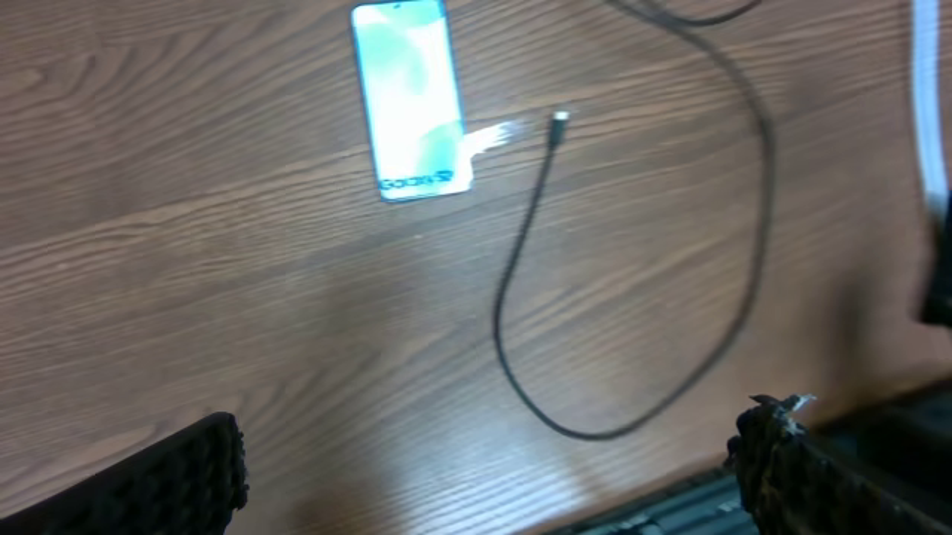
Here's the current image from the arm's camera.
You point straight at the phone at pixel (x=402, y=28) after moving 6.0 cm left and 7.5 cm up.
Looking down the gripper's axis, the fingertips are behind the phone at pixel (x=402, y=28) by 36.0 cm.
